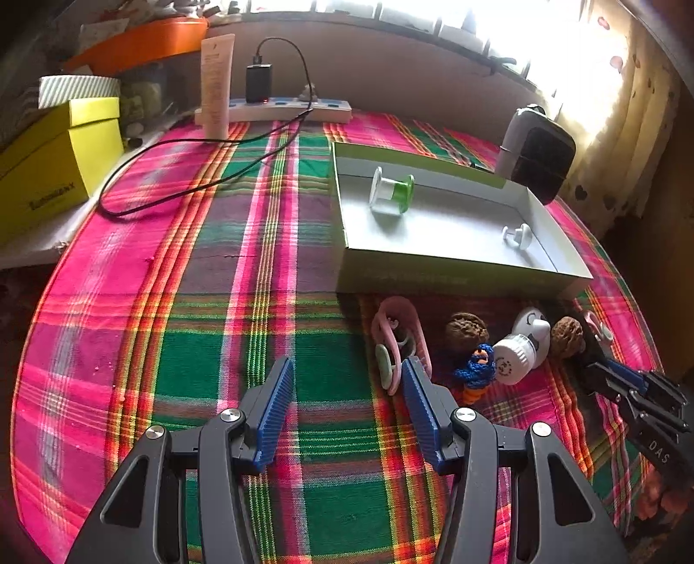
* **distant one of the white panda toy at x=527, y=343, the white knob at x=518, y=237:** the white knob
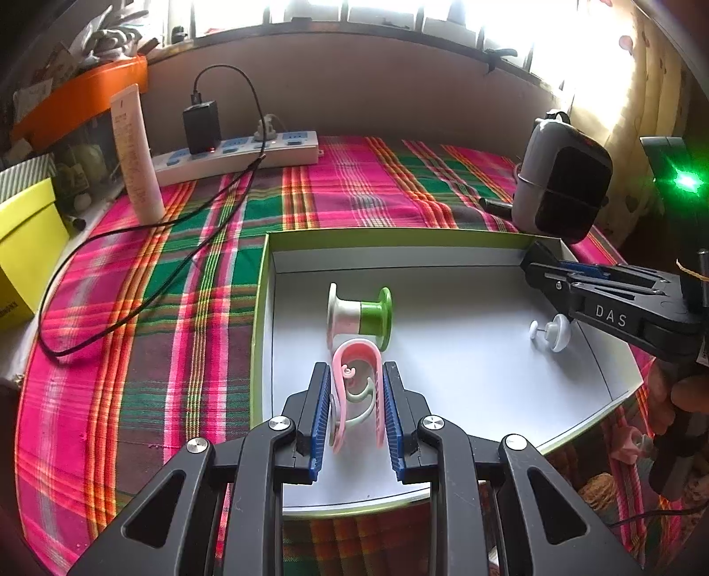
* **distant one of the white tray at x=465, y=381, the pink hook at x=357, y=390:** the white tray
